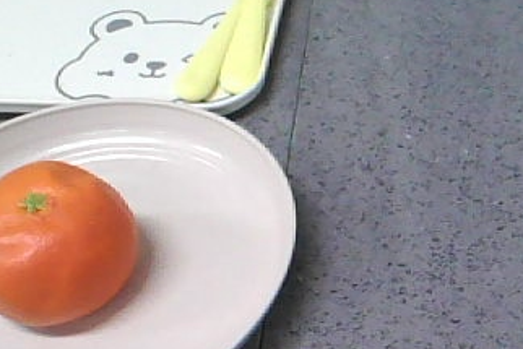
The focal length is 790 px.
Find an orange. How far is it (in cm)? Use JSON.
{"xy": [49, 242], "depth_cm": 32.8}
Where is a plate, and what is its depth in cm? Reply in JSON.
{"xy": [208, 249], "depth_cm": 37.4}
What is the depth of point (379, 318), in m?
0.340
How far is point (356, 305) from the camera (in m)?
0.346
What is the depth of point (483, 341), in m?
0.327
